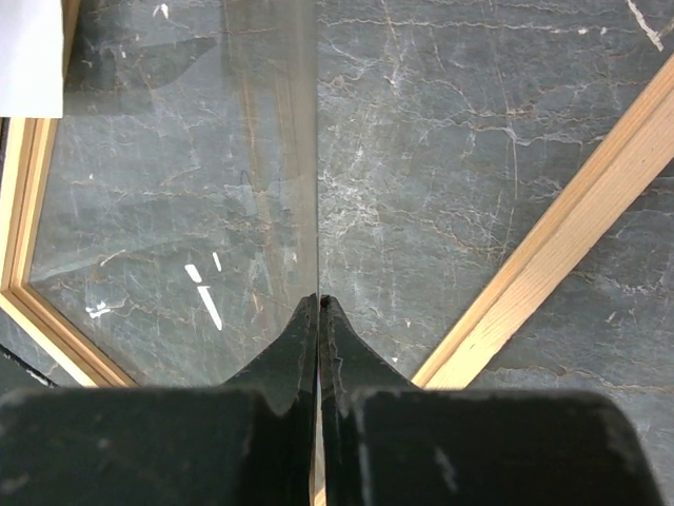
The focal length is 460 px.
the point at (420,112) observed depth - 21.2 centimetres
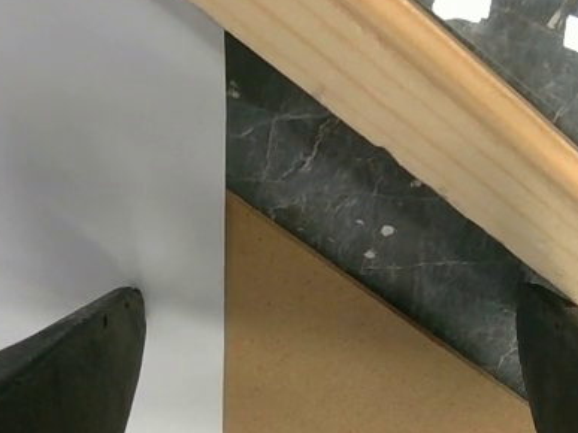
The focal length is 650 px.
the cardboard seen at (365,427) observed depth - 17.1 centimetres
